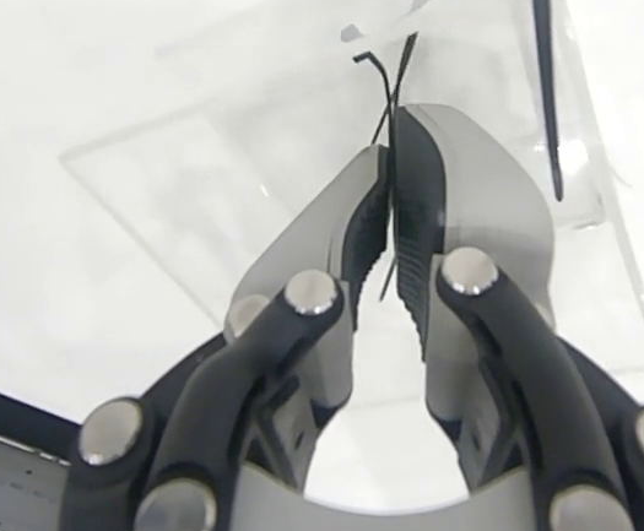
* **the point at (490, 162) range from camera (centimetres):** 9.7
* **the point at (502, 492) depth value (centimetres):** 6.8
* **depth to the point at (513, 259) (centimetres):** 9.2
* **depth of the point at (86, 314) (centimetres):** 22.4
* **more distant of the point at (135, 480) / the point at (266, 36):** point at (266, 36)
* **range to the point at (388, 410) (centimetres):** 23.4
